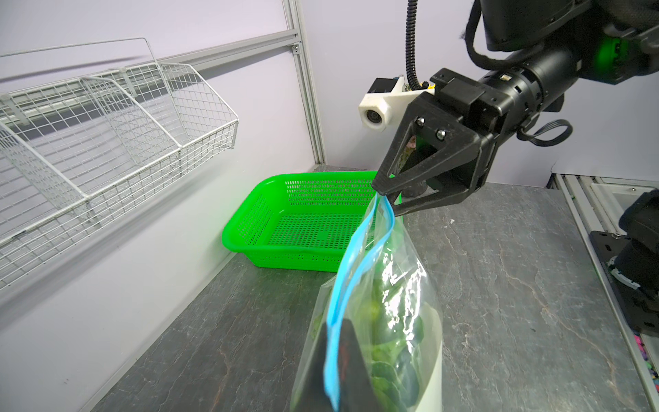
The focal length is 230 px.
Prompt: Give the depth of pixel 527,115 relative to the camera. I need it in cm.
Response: 17.2 cm

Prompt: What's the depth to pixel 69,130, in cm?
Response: 32.3 cm

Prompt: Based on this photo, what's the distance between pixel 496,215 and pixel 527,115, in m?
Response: 0.449 m

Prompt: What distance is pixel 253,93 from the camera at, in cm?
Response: 61.6 cm

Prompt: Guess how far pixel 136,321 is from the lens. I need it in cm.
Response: 44.4 cm

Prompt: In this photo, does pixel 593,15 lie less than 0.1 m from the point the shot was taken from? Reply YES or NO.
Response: NO

